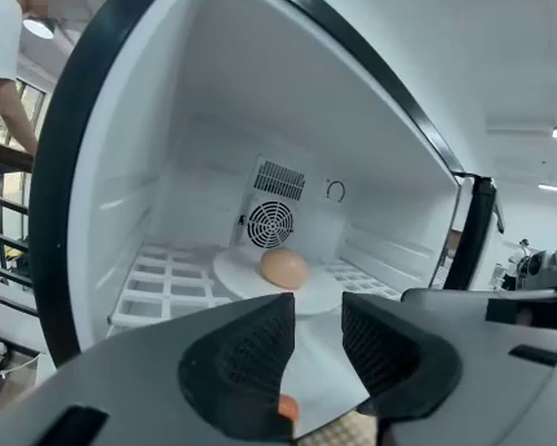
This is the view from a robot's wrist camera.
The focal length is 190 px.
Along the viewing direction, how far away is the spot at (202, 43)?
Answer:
Depth: 8.8 cm.
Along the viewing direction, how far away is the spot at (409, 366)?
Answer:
Depth: 5.1 cm.
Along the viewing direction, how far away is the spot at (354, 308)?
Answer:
Depth: 9.0 cm.
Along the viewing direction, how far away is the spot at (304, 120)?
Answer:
Depth: 18.8 cm.
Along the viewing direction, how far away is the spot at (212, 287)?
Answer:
Depth: 18.6 cm.
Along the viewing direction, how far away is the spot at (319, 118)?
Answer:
Depth: 17.0 cm.
